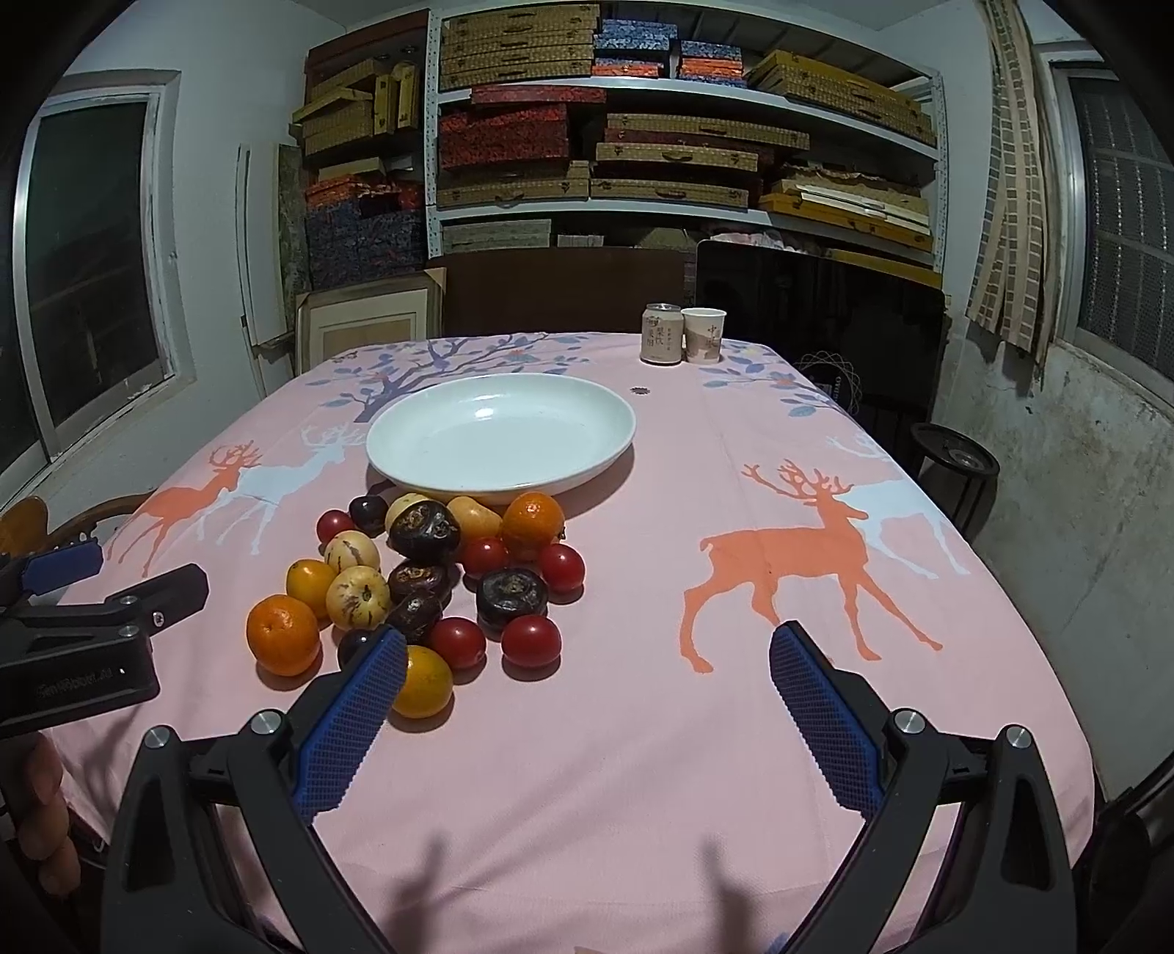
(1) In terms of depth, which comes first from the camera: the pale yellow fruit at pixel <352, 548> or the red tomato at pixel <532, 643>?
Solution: The red tomato
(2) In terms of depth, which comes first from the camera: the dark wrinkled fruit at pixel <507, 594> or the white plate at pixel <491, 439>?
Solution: The dark wrinkled fruit
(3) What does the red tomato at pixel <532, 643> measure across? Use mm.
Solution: ~32 mm
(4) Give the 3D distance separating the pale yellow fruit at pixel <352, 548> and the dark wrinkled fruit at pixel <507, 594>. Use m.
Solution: ~0.115 m
